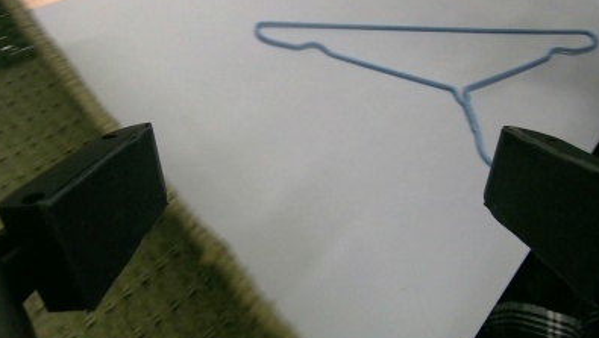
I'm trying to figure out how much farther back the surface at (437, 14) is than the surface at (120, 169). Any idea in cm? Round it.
32
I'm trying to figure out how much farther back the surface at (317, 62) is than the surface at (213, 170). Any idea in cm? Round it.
8
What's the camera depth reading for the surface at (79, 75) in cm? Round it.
30
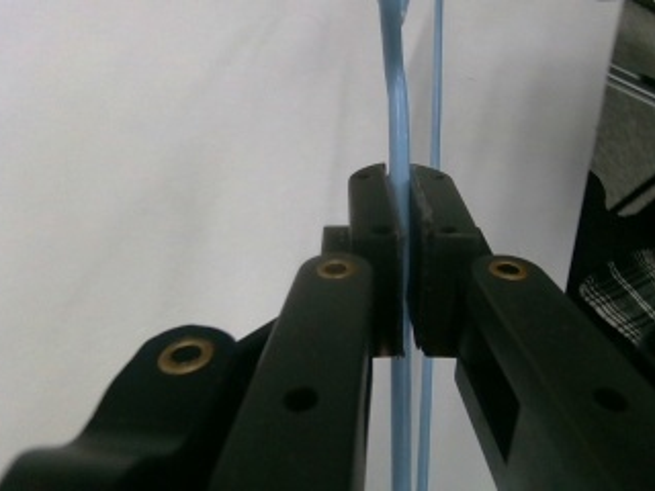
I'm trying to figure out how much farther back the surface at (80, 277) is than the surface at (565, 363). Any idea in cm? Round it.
17
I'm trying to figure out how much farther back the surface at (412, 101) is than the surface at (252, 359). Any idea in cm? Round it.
22
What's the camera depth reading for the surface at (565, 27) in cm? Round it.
33
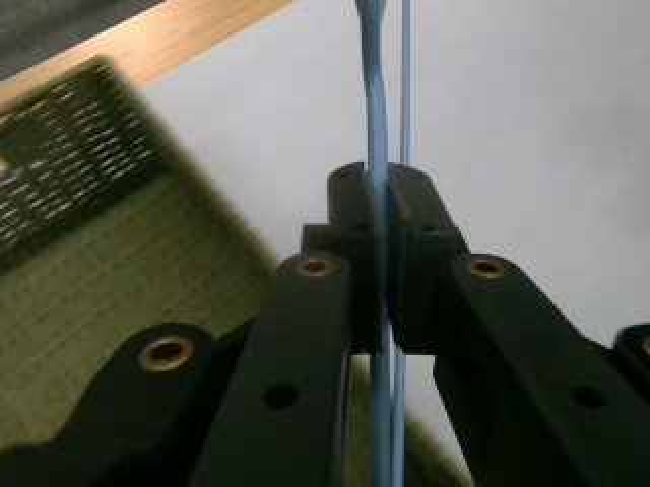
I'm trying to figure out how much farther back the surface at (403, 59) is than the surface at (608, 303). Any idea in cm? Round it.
8
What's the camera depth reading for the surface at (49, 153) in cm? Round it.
30
